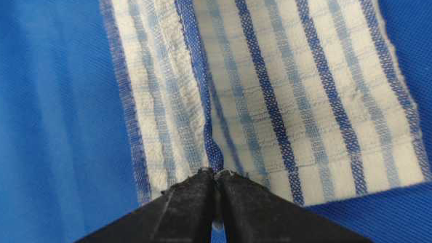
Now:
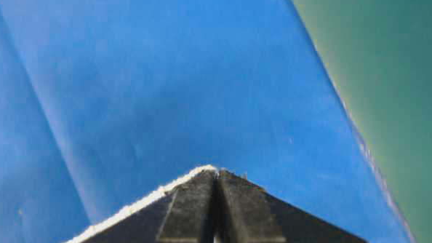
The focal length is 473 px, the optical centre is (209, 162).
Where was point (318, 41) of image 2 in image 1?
out of view
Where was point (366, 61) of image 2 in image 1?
out of view
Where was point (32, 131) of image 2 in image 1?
out of view
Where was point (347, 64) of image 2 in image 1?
out of view
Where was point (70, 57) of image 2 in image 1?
out of view
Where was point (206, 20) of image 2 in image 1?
out of view
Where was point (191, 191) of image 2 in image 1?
on the gripper
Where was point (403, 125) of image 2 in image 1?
out of view
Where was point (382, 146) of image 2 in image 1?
out of view
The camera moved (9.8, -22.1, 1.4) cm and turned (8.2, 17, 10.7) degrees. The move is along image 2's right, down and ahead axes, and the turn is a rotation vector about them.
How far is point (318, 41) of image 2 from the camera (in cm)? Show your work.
In image 1: out of view, so can't triangulate
Estimated depth ≈ 31.3 cm
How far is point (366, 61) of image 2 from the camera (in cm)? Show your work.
In image 1: out of view, so can't triangulate
Estimated depth ≈ 31.4 cm
